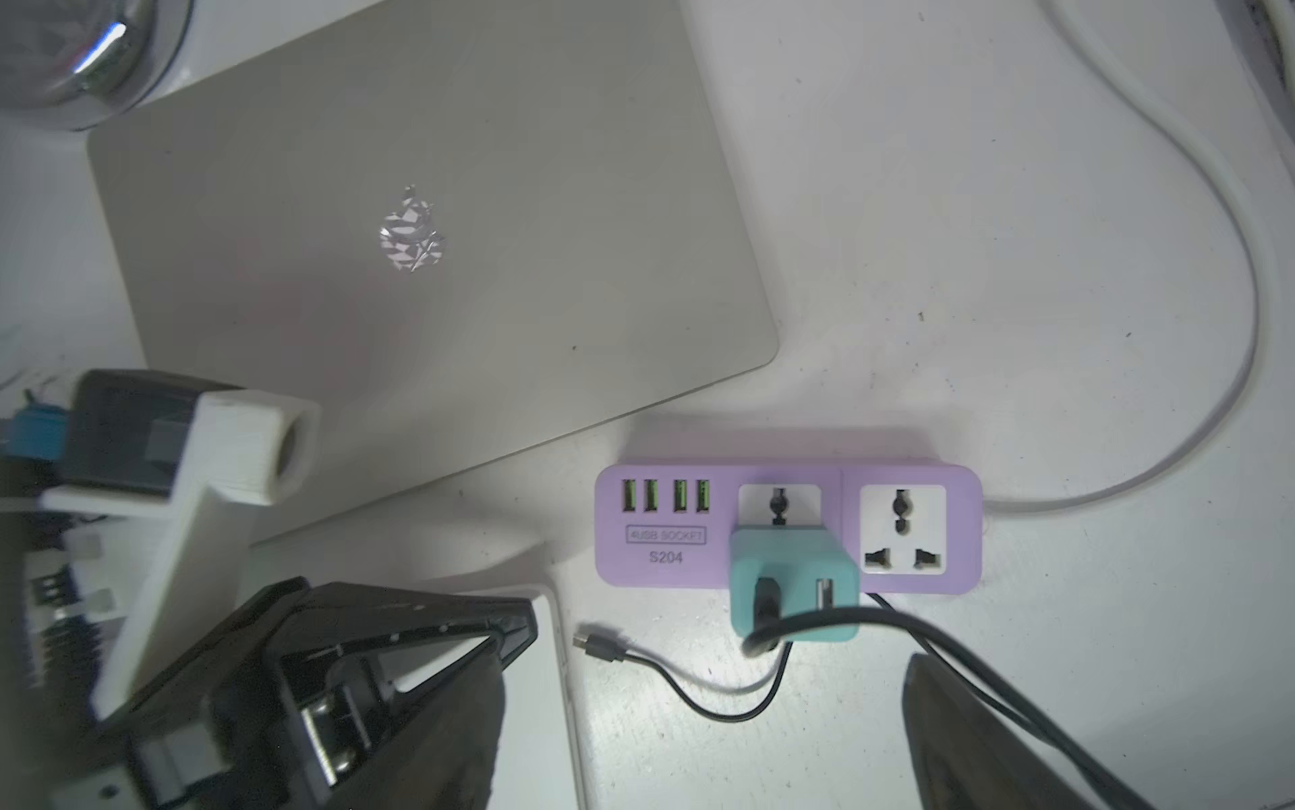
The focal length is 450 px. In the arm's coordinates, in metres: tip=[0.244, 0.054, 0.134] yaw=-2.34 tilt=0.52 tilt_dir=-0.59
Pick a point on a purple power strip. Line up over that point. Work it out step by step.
Purple power strip: pixel (666, 522)
Where the gripper would land: (688, 562)
Gap right in the picture ≈ -0.010 m
Gap up in the picture ≈ 0.014 m
Picture right, in the arm's axes = (cos(yaw), sin(yaw)) = (cos(-2.34), sin(-2.34)) = (-0.696, -0.718)
Picture up, in the arm's axes = (-sin(yaw), cos(yaw)) = (0.718, -0.696)
Move = gap right × picture right + gap up × picture up = -0.010 × (-0.696, -0.718) + 0.014 × (0.718, -0.696) = (0.017, -0.003) m
Goal = tip + move = (0.244, 0.054) + (0.017, -0.003) = (0.261, 0.051) m
Distance to move = √(0.017² + (-0.003)²) = 0.017 m
Lined up already (within 0.02 m)? 0.017 < 0.02, so yes
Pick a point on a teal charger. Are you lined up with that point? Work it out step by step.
Teal charger: pixel (792, 584)
Where the gripper would land: (688, 562)
Gap right in the picture ≈ 0.033 m
Gap up in the picture ≈ 0.005 m (measured parallel to the ground, though from here the point appears below the landing spot)
Picture right, in the arm's axes = (cos(yaw), sin(yaw)) = (cos(-2.34), sin(-2.34)) = (-0.696, -0.718)
Picture up, in the arm's axes = (-sin(yaw), cos(yaw)) = (0.718, -0.696)
Move = gap right × picture right + gap up × picture up = 0.033 × (-0.696, -0.718) + 0.005 × (0.718, -0.696) = (-0.019, -0.027) m
Goal = tip + move = (0.244, 0.054) + (-0.019, -0.027) = (0.225, 0.027) m
Distance to move = √((-0.019)² + (-0.027)²) = 0.033 m
Lined up (within 0.02 m)? 0.033 ≥ 0.02, so no
